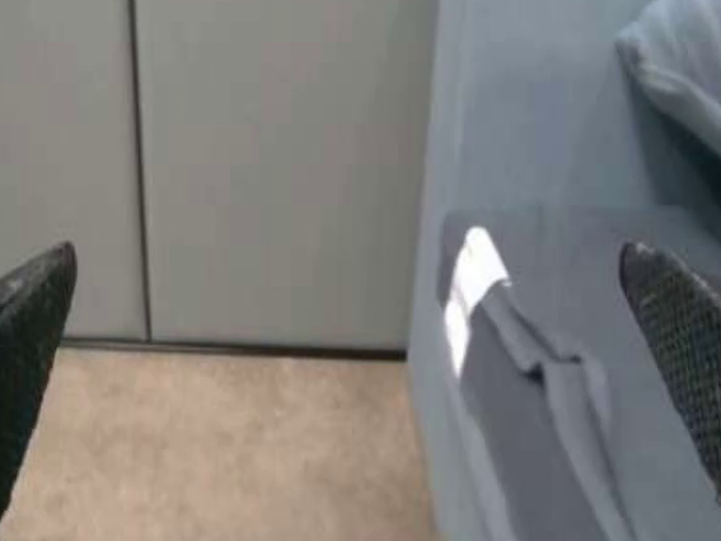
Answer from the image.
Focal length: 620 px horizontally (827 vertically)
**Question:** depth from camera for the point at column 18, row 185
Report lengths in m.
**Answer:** 0.83

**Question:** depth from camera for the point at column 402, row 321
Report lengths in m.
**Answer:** 0.93

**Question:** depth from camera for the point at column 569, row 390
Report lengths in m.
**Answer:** 0.39

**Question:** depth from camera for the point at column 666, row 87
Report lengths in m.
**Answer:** 0.62

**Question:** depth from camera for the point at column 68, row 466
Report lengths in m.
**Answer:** 0.72

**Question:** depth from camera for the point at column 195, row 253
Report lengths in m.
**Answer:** 0.88

